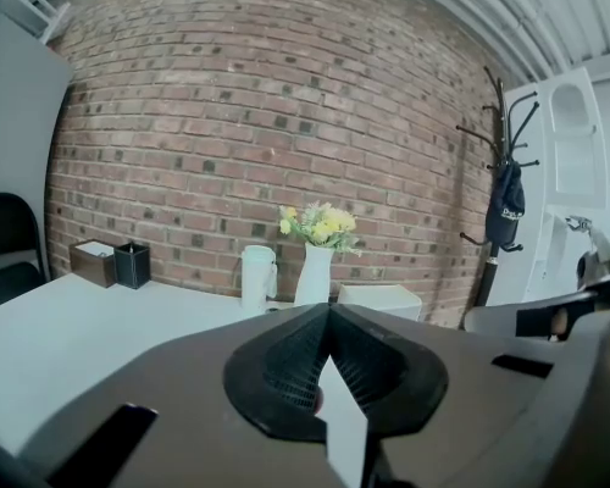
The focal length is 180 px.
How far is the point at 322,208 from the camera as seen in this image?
460mm

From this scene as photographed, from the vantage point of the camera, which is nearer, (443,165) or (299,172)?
(299,172)

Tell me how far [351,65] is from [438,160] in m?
0.525

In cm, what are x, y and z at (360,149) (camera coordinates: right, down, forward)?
(18.8, -32.2, 55.7)

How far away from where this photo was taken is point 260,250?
53.0cm

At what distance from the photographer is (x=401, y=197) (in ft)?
2.038

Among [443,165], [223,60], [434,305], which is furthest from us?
[434,305]

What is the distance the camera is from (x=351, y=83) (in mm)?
490

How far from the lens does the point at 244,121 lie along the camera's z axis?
486 millimetres

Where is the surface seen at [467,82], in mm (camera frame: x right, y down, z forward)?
(861, -838, 526)

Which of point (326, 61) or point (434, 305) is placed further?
point (434, 305)

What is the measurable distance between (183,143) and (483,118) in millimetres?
1412

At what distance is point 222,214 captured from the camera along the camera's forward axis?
0.549 m

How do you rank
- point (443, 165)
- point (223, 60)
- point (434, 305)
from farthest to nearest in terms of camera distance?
point (434, 305), point (443, 165), point (223, 60)

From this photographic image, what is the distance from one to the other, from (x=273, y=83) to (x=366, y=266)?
0.720 m

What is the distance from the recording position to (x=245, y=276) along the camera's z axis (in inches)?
19.85

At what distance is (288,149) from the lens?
20.77 inches

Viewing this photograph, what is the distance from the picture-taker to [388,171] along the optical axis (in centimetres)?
59.0

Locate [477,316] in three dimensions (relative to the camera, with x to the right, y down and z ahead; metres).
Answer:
(0.152, 0.072, 0.123)

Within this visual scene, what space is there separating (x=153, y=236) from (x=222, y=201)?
274 mm

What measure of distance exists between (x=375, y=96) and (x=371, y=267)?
64.7 centimetres

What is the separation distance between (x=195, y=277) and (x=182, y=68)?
0.716 m

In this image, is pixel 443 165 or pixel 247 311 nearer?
pixel 247 311
